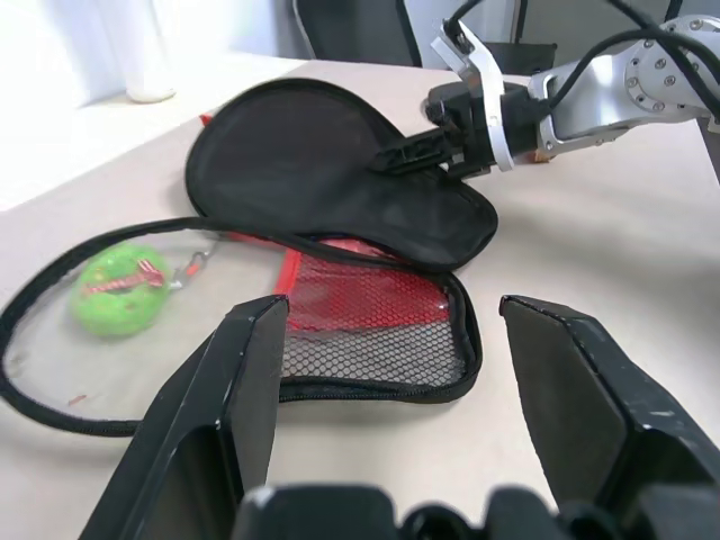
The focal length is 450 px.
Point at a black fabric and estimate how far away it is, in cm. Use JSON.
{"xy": [278, 162], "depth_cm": 39.9}
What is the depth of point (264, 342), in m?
0.081
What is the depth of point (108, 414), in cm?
22.6
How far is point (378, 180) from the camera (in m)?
0.386
